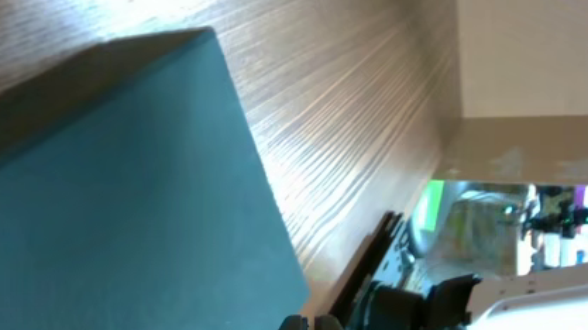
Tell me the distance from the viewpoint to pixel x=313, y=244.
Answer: approximately 18.3 inches
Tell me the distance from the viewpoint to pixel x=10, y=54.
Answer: approximately 8.7 inches
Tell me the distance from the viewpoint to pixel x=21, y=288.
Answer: approximately 6.0 inches
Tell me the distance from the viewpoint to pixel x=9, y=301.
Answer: approximately 5.9 inches
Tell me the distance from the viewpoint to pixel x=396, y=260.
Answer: approximately 23.1 inches
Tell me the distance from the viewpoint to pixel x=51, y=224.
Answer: approximately 6.3 inches
